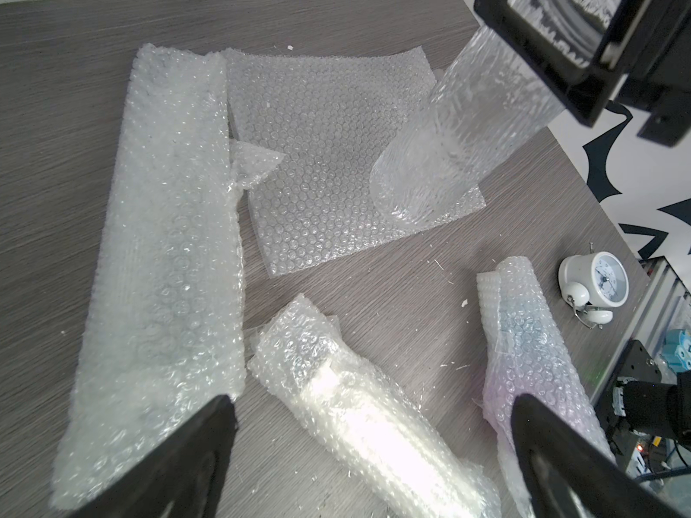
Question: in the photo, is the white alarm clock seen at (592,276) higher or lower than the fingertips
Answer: higher

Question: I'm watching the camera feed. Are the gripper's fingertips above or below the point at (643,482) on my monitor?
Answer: above

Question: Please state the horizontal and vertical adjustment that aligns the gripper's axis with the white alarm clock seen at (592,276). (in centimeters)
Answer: right: 30.8 centimeters / down: 12.3 centimeters

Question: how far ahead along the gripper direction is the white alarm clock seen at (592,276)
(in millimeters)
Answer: 278 millimeters

